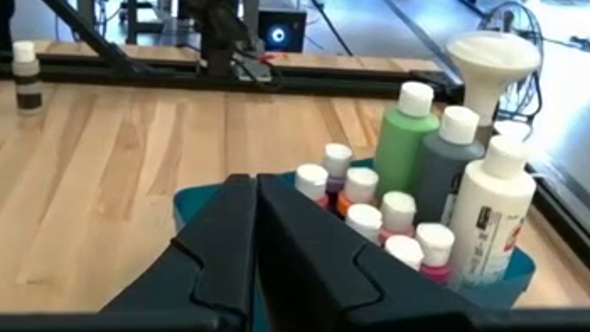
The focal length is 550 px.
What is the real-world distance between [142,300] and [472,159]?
16.92 inches

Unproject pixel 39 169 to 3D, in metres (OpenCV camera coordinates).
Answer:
(-0.294, 0.005, 0.598)

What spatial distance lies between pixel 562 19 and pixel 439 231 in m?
4.196

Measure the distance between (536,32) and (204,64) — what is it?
3.299 meters

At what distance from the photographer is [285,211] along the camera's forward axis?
3.47 inches

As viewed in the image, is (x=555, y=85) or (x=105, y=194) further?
(x=555, y=85)

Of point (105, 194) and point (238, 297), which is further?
point (105, 194)

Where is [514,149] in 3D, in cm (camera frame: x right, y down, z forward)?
(15.7, -1.4, 42.7)

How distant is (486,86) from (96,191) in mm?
435

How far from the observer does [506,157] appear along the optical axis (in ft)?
1.385

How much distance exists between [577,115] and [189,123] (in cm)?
258.5

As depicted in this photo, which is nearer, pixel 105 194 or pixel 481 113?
pixel 105 194

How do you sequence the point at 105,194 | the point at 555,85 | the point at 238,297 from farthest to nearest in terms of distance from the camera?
1. the point at 555,85
2. the point at 105,194
3. the point at 238,297

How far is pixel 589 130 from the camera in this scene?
2704 mm

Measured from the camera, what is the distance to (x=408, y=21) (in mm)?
3832

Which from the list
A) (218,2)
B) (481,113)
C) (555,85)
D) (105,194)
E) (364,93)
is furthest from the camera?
(555,85)

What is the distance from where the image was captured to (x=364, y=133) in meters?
0.775

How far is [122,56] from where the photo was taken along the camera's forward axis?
2.606ft

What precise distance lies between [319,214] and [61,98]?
75.5cm

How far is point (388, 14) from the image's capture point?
3.913m

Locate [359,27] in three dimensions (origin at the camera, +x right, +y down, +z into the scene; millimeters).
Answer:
(407, -896, 3570)

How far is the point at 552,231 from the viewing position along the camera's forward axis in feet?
2.079

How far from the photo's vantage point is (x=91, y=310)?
442 mm
